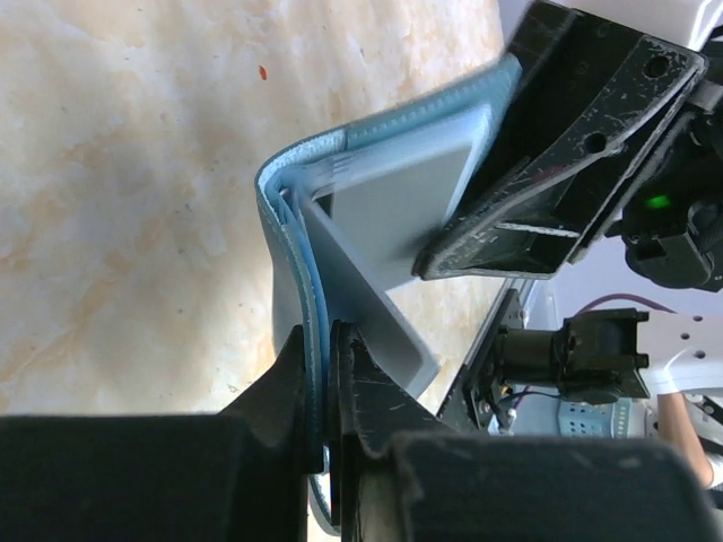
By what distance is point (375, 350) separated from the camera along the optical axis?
13.7 cm

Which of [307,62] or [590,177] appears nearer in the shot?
[590,177]

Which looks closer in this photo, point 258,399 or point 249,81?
point 258,399

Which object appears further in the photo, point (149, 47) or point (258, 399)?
point (149, 47)

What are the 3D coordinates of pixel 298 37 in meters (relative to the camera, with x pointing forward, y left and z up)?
(0.279, 0.037, 0.135)

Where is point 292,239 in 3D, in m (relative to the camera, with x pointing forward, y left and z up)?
(0.118, 0.017, 0.008)

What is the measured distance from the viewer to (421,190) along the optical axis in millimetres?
154

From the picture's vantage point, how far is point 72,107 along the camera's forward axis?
167mm

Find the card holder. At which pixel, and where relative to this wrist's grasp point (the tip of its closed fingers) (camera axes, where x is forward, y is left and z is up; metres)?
[293,226], offset (-0.028, 0.007, 0.030)

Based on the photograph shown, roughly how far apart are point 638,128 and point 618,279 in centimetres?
68.6

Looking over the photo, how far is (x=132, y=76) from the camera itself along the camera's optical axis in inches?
7.39

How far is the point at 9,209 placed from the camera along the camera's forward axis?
14.9 cm

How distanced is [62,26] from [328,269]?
0.433ft

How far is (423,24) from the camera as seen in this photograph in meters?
0.427

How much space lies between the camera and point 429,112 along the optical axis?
13.6 cm

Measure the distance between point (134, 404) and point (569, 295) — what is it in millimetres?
789

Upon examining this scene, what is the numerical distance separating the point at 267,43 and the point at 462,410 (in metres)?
0.377

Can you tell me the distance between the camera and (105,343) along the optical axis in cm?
17.7
